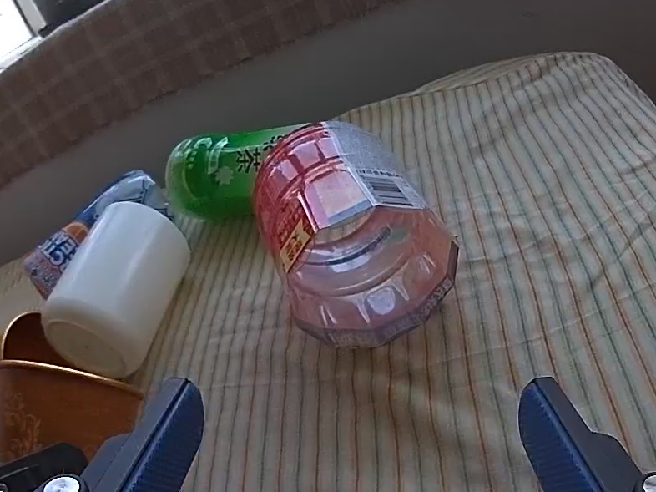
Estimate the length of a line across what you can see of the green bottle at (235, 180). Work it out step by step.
Physical span ≈ 5.9 cm
Endpoints: (231, 134), (239, 215)
Apparent span = √((239 − 231)² + (215 − 134)²) = 81 px
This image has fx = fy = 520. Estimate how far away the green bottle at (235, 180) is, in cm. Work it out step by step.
Depth = focal length × physical span / apparent span = 520 × 5.9 / 81 = 37.9 cm
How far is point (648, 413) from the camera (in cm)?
17.0
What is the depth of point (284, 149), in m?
0.26
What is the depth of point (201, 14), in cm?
47.6
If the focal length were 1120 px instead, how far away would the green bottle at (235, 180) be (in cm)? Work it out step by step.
Depth = focal length × physical span / apparent span = 1120 × 5.9 / 81 = 81.6 cm
